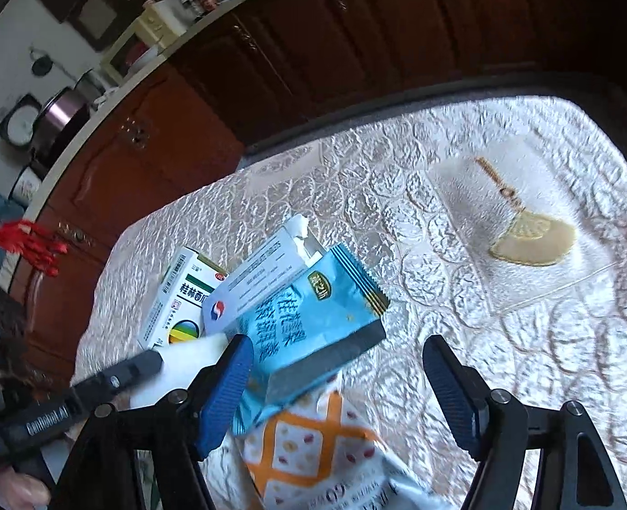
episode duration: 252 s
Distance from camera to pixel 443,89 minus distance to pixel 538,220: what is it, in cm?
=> 85.1
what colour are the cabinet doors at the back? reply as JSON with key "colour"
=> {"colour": "dark reddish brown"}
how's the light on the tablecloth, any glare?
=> shiny, with bright reflections
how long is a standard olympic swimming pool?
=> An Olympic swimming pool is 50 metres long.
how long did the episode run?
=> The episode ran for 252 s.
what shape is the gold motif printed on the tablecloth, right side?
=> It's shaped like an open hand fan.
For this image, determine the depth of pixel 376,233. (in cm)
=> 20.6
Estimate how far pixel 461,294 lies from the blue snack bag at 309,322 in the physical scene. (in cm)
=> 9.4
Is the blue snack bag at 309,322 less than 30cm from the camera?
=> Yes
